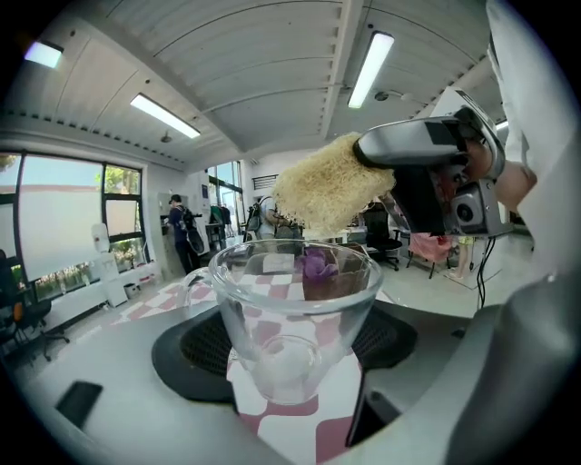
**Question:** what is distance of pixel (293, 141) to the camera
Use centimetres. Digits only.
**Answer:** 285.9

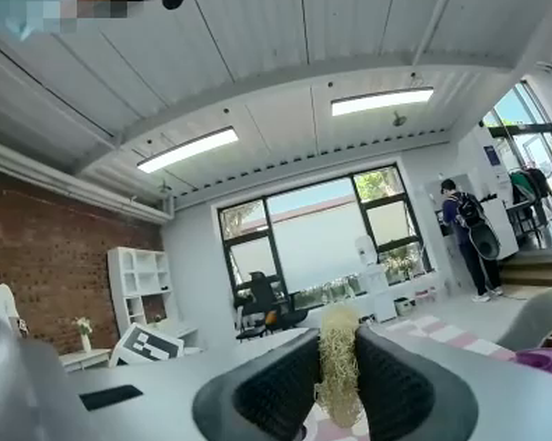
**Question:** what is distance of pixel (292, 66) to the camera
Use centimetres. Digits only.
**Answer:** 179.5

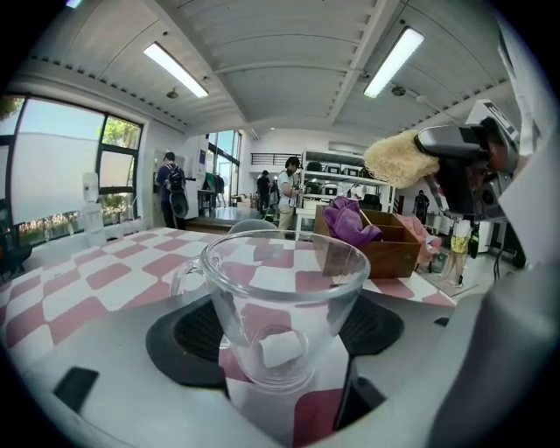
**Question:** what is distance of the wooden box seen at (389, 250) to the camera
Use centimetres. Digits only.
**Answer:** 18.7

